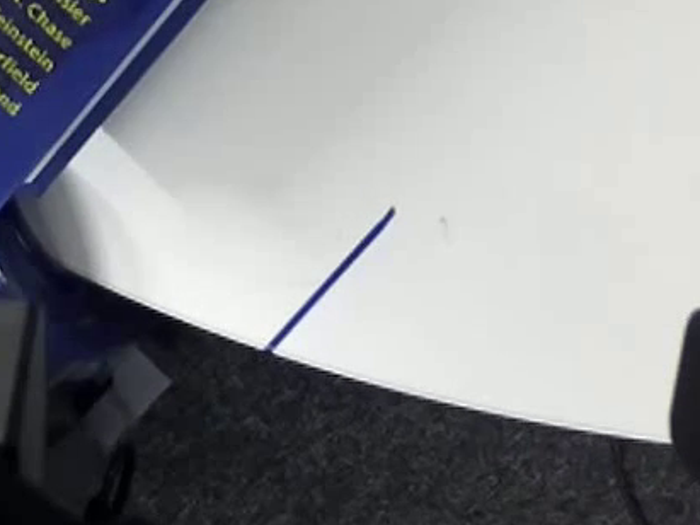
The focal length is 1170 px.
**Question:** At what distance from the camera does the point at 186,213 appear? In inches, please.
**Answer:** 15.6 in

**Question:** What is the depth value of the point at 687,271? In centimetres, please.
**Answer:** 37.8 cm

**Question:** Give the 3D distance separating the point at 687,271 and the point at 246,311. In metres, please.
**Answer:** 0.137 m

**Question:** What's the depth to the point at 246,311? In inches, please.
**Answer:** 15.7 in

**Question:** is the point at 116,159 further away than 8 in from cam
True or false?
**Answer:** true

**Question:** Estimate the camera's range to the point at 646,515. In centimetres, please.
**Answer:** 112.7 cm

